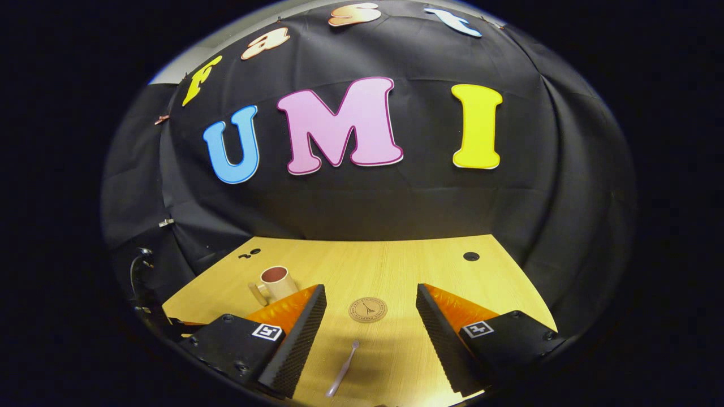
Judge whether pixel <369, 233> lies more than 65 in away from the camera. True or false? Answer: false
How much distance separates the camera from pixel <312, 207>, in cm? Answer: It's 64.1 cm away.
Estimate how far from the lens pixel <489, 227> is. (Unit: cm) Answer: Its depth is about 57.4 cm.
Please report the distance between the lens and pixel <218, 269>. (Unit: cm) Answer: Around 53.7 cm.
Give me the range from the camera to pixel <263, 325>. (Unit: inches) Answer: Maybe 2.7 in.
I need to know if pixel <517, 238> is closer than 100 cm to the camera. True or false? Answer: true
